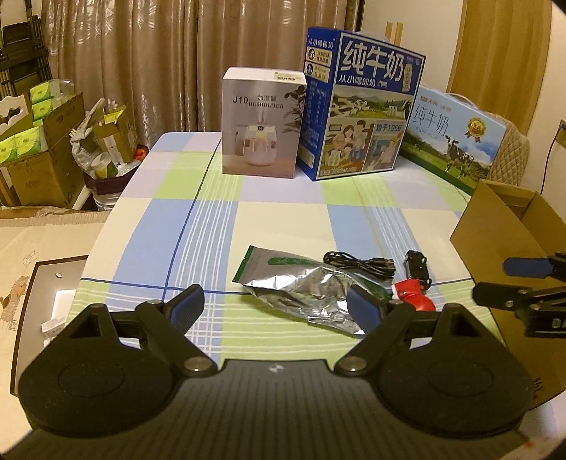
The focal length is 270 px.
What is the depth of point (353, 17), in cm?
100.5
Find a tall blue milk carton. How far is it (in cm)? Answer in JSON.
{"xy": [361, 103], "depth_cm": 40.5}
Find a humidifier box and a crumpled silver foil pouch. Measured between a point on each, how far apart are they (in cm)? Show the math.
Humidifier box: at (262, 120), depth ~ 40.6 cm
Crumpled silver foil pouch: at (311, 294), depth ~ 26.7 cm
Offset in the image plane ~ 24.8 cm
Depth offset = 40.6 - 26.7 = 13.9 cm
Straight-line distance = sqrt(offset in the image plane**2 + depth offset**2) = sqrt(24.8**2 + 13.9**2) = 28.4 cm
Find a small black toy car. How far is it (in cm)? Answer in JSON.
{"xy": [419, 271], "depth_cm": 31.2}
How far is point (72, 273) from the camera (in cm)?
48.1
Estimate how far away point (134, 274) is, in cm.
29.1
